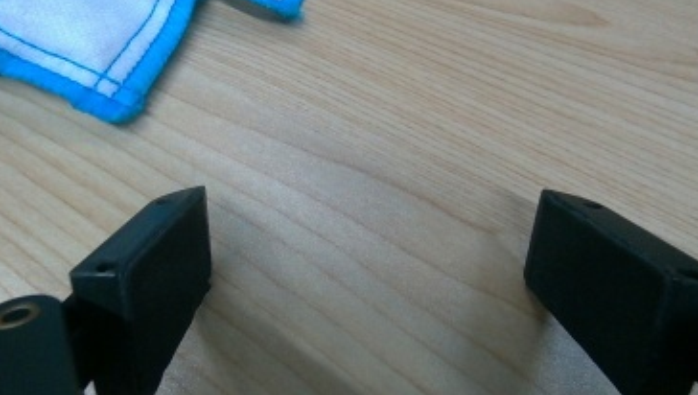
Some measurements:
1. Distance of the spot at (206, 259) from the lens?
95mm.
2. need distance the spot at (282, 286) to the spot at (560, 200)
63mm.
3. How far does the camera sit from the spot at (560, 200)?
83mm.
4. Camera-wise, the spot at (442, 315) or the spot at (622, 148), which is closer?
The spot at (442, 315).
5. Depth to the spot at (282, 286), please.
100mm.
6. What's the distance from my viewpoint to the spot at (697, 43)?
144mm.
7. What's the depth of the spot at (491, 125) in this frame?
125mm.
